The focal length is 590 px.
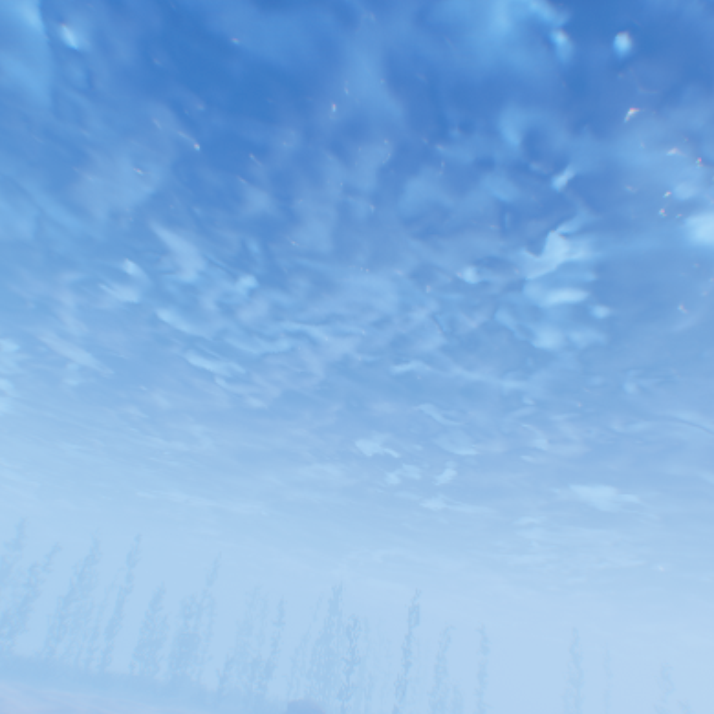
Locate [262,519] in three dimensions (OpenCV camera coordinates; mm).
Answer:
(-7342, 12643, 43748)

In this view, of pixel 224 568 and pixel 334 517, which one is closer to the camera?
pixel 334 517

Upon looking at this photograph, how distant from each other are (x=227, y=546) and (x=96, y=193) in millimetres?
49494

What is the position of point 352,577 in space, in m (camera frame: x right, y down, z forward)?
(-0.57, 24.53, 62.03)

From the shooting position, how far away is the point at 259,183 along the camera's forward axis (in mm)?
13749

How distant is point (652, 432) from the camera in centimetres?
2097

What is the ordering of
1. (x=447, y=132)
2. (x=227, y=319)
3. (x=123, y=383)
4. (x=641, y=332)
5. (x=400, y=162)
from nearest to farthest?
(x=447, y=132) < (x=400, y=162) < (x=641, y=332) < (x=227, y=319) < (x=123, y=383)

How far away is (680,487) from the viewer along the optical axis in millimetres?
24867

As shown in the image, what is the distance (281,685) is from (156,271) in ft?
223

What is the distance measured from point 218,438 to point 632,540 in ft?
77.9

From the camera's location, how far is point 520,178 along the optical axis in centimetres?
1248

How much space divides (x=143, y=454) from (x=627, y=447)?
25.8 meters

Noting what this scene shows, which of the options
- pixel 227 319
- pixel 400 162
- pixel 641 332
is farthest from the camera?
pixel 227 319

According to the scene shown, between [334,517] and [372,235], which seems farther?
[334,517]

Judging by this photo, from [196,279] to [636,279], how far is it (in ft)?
38.1

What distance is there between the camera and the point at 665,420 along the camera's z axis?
2003cm

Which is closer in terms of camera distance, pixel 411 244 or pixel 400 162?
pixel 400 162

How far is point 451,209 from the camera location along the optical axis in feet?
44.3

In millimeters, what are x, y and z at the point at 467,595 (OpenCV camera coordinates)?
(11696, 25489, 59691)

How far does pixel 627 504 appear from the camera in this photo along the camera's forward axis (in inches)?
1090

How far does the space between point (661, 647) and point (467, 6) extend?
264ft

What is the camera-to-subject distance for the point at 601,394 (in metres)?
19.2

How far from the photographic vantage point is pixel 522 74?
10654mm
